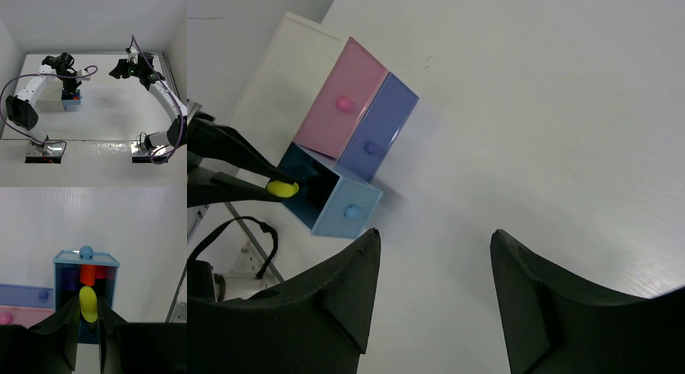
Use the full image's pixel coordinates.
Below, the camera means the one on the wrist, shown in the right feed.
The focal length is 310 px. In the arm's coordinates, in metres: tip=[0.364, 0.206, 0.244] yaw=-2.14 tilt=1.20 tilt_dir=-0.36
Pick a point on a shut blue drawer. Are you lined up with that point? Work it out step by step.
Shut blue drawer: pixel (378, 129)
Spot straight below the gripper: (539, 262)
Gap right in the picture ≈ -0.215 m
Gap up in the picture ≈ 0.208 m
Picture right, in the arm's axes = (cos(yaw), sin(yaw)) = (cos(-2.14), sin(-2.14)) = (-0.539, -0.842)
Picture up, in the arm's axes = (-sin(yaw), cos(yaw)) = (0.842, -0.539)
Move = gap right × picture right + gap up × picture up = -0.215 × (-0.539, -0.842) + 0.208 × (0.842, -0.539) = (0.291, 0.069) m
Goal = tip + move = (0.364, 0.206) + (0.291, 0.069) = (0.655, 0.275) m
Length of the move = √(0.291² + 0.069²) = 0.299 m
Lined up (within 0.02 m)? 0.299 ≥ 0.02, so no
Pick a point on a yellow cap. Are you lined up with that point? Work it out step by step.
Yellow cap: pixel (283, 188)
Spot straight below the gripper: (539, 262)
Gap right in the picture ≈ -0.211 m
Gap up in the picture ≈ 0.072 m
Picture right, in the arm's axes = (cos(yaw), sin(yaw)) = (cos(-2.14), sin(-2.14)) = (-0.539, -0.842)
Picture up, in the arm's axes = (-sin(yaw), cos(yaw)) = (0.842, -0.539)
Move = gap right × picture right + gap up × picture up = -0.211 × (-0.539, -0.842) + 0.072 × (0.842, -0.539) = (0.174, 0.139) m
Goal = tip + move = (0.364, 0.206) + (0.174, 0.139) = (0.538, 0.345) m
Length of the move = √(0.174² + 0.139²) = 0.223 m
Lined up (within 0.02 m)? 0.223 ≥ 0.02, so no
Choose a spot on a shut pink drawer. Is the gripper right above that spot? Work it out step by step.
Shut pink drawer: pixel (343, 102)
Spot straight below the gripper: (539, 262)
Gap right in the picture ≈ -0.208 m
Gap up in the picture ≈ 0.209 m
Picture right, in the arm's axes = (cos(yaw), sin(yaw)) = (cos(-2.14), sin(-2.14)) = (-0.539, -0.842)
Picture up, in the arm's axes = (-sin(yaw), cos(yaw)) = (0.842, -0.539)
Move = gap right × picture right + gap up × picture up = -0.208 × (-0.539, -0.842) + 0.209 × (0.842, -0.539) = (0.288, 0.062) m
Goal = tip + move = (0.364, 0.206) + (0.288, 0.062) = (0.652, 0.268) m
Length of the move = √(0.288² + 0.062²) = 0.295 m
Lined up (within 0.02 m)? 0.295 ≥ 0.02, so no
